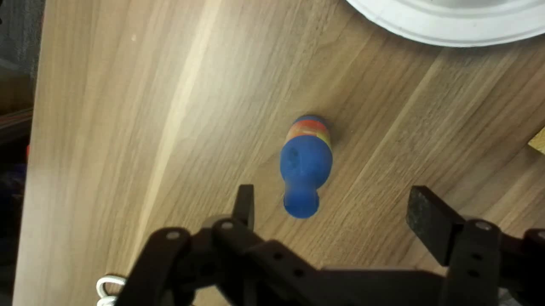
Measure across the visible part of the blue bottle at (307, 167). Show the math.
Actual span ~ 3.1 cm
Edge pixels: (279, 167), (331, 167)
Span in pixels = 331 - 279 = 52 px
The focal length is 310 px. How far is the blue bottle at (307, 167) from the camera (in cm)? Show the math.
Depth = focal length * actual span / span in pixels = 310 * 3.1 / 52 = 18.5 cm
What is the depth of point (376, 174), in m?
0.26
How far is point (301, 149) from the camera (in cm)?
18.1
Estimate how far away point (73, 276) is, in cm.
36.0
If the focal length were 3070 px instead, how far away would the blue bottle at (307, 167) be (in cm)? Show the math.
Depth = focal length * actual span / span in pixels = 3070 * 3.1 / 52 = 183.0 cm
